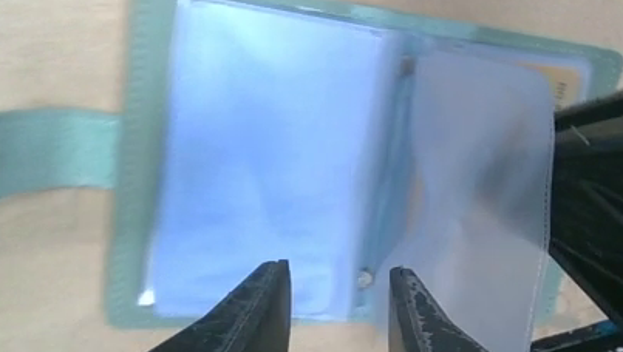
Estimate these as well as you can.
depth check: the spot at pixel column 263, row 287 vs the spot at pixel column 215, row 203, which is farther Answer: the spot at pixel column 215, row 203
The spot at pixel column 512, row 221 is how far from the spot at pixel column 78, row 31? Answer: 12.2 cm
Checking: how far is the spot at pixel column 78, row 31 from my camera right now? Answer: 17.9 cm
